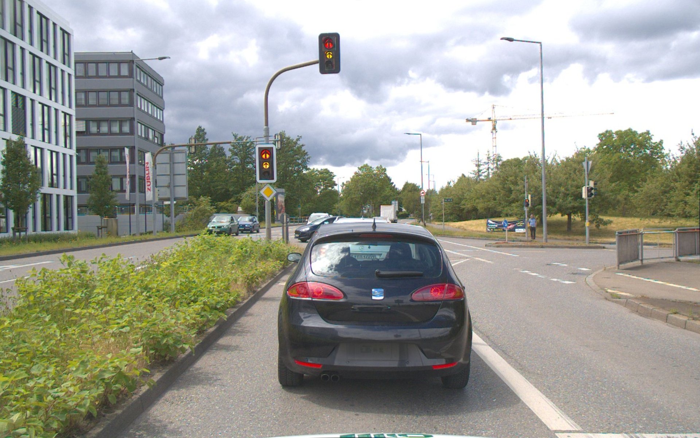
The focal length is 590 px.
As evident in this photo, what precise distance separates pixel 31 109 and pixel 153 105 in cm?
3408

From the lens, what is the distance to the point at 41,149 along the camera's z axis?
157ft

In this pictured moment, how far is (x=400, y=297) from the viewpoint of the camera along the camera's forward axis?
4.76 metres

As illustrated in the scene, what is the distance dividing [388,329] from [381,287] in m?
0.32

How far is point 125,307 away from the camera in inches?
257

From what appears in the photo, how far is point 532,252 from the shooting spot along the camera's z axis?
25634 millimetres

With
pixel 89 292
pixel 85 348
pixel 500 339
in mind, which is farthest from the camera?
pixel 500 339

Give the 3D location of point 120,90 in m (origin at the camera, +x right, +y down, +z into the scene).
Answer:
(-28.74, -14.54, 71.93)

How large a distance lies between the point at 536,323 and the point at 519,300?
7.56ft

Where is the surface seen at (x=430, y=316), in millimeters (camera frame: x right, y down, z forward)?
(611, 785, 4795)

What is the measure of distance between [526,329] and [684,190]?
137 feet

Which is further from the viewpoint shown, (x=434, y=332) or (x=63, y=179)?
(x=63, y=179)

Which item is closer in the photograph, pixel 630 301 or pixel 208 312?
pixel 208 312

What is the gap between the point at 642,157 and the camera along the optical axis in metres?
62.5

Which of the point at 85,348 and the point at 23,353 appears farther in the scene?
the point at 85,348

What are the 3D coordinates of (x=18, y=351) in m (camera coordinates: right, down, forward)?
(-2.60, 0.99, 4.53)

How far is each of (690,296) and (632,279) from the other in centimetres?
301

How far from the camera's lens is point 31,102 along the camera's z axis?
152 ft

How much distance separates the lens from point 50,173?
161 ft

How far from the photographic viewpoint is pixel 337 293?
4880 mm

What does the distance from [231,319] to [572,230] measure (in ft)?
147

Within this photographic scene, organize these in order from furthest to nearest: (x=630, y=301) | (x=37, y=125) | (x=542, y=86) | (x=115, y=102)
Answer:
1. (x=115, y=102)
2. (x=37, y=125)
3. (x=542, y=86)
4. (x=630, y=301)

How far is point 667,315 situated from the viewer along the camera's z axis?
9.03 metres
